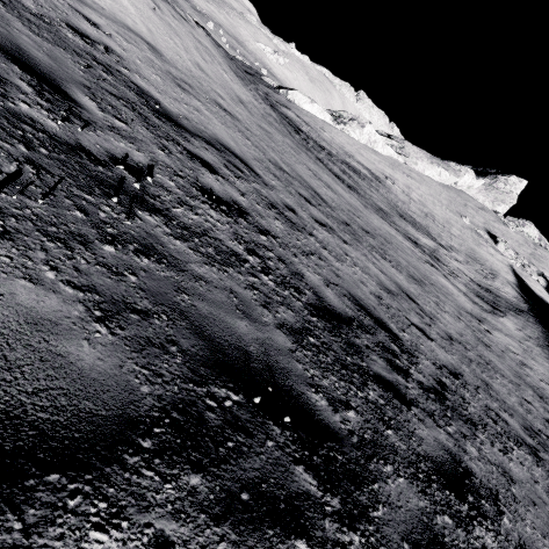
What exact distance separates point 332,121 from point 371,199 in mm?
14260

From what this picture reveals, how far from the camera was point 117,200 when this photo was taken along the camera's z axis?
295 cm

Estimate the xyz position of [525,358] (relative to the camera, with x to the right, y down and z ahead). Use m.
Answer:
(9.90, 3.25, 15.37)

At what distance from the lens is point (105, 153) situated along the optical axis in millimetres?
3609

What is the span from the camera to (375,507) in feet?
8.26

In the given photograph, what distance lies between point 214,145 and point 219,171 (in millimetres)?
1158

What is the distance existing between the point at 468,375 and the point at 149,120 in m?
8.11

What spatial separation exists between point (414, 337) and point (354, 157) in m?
21.9

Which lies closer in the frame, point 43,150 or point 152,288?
point 152,288

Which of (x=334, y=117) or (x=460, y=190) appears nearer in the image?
(x=334, y=117)

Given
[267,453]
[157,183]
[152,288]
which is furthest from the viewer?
[157,183]

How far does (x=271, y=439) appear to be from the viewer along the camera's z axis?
7.43 feet

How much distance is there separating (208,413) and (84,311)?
860 millimetres

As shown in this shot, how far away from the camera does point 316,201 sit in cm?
1012

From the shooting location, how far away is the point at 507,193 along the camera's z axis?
47682 mm

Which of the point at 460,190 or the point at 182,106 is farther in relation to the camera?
the point at 460,190

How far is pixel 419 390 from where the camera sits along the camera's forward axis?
5.33m

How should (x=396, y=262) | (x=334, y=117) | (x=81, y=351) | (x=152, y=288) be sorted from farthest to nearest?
(x=334, y=117) → (x=396, y=262) → (x=152, y=288) → (x=81, y=351)

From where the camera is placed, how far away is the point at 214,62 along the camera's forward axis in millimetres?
12488

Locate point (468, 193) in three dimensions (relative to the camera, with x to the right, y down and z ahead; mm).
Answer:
(23673, -10132, 46256)

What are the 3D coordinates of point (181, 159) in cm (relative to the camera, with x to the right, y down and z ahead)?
(-130, -161, 503)

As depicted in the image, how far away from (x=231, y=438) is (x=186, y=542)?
605 millimetres

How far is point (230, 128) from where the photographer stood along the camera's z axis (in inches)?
339
